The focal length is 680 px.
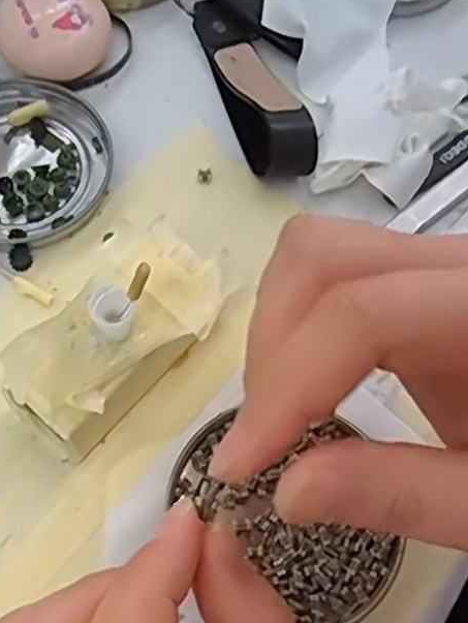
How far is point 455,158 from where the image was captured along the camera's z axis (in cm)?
30.1

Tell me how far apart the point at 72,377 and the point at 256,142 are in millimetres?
134

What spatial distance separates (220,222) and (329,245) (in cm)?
13.0

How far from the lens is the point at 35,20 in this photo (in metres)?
0.292

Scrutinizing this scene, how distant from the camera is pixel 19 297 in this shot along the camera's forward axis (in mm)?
262

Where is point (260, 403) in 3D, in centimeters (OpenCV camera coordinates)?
(0.5, 1.9, 14.1)

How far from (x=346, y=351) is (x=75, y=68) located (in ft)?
0.713

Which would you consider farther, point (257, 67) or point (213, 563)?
point (257, 67)

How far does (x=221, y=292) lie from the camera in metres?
0.232

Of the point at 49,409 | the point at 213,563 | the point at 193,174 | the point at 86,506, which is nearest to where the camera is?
the point at 213,563

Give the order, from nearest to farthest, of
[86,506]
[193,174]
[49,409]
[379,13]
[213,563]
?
[213,563]
[49,409]
[86,506]
[193,174]
[379,13]

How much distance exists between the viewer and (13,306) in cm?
26.0

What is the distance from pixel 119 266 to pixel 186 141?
0.089 m

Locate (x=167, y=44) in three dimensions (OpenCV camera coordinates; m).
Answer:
(-0.031, -0.120, 0.323)

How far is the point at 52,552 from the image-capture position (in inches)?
8.65

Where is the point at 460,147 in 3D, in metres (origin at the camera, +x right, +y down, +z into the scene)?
(0.094, -0.068, 0.301)

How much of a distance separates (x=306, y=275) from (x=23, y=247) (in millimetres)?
150

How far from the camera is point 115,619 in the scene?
0.417 ft

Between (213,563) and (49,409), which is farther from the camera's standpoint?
(49,409)

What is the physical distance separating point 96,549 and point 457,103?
23.4 centimetres

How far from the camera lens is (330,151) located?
0.282 metres

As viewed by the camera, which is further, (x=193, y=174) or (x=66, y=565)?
(x=193, y=174)

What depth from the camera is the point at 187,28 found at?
32.5cm
